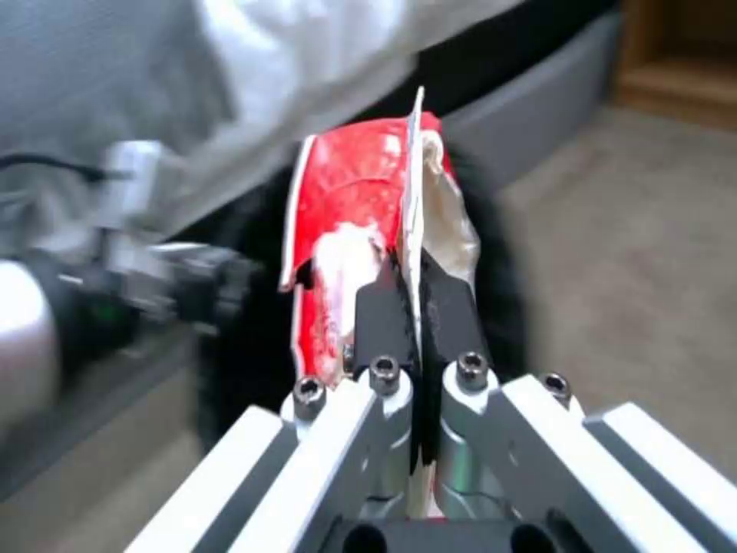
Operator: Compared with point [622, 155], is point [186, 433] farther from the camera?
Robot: No.
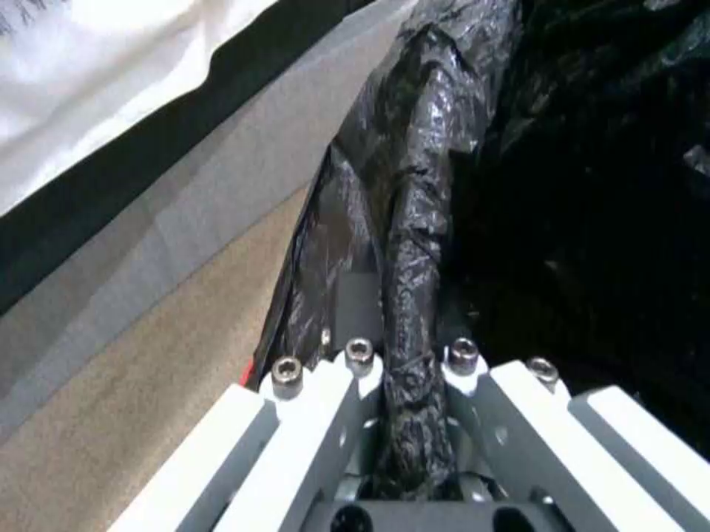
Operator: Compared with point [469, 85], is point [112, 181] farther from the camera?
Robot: Yes.
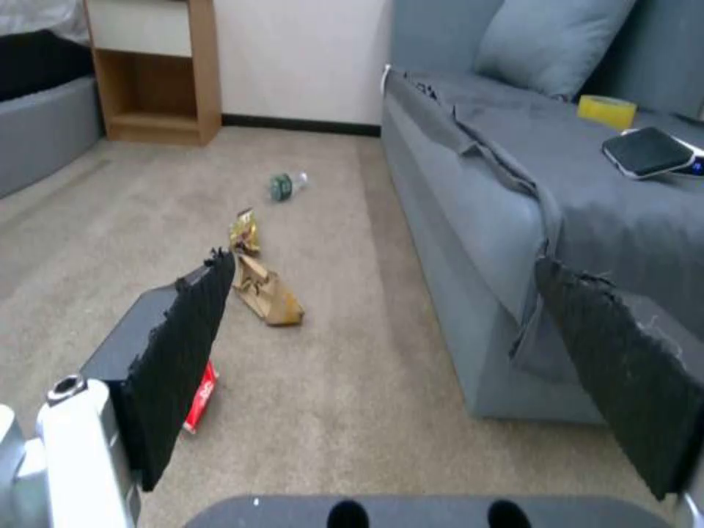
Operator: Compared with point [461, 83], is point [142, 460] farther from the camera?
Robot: No.
